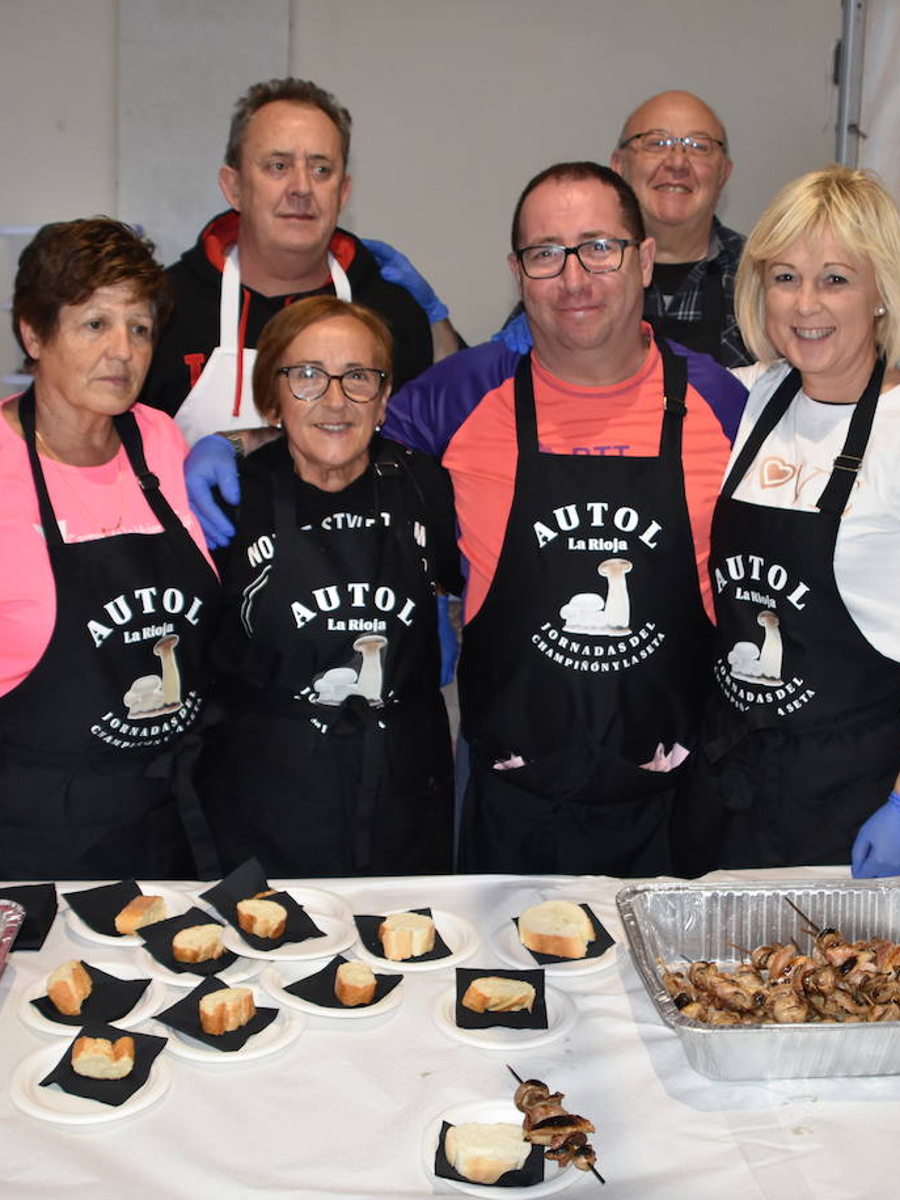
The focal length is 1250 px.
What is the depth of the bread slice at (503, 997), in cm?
153.1
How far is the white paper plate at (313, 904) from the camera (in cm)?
170.5
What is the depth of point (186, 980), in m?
1.607
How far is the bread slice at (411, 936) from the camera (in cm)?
164.6
